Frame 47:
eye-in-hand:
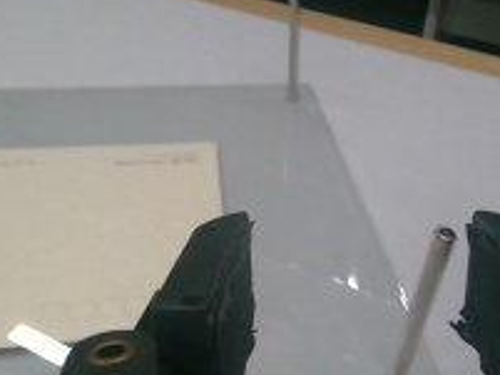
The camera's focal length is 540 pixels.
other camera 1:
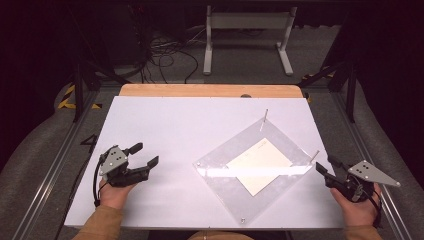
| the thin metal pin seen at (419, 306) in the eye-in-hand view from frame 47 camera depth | 15.3 cm |
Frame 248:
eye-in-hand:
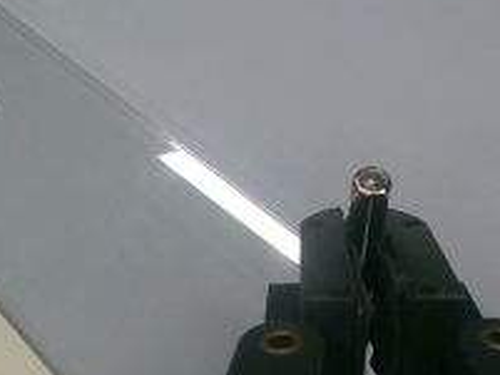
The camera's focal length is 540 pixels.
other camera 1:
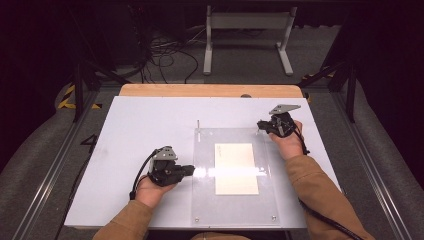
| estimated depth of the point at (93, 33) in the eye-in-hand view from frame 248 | 21.3 cm |
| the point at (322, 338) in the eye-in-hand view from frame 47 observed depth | 19.9 cm |
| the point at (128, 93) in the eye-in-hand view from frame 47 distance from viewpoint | 35.8 cm |
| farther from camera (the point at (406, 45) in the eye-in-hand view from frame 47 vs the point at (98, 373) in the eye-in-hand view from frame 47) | The point at (406, 45) in the eye-in-hand view from frame 47 |
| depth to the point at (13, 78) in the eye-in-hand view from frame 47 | 37.1 cm |
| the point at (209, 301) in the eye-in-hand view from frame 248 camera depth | 14.2 cm |
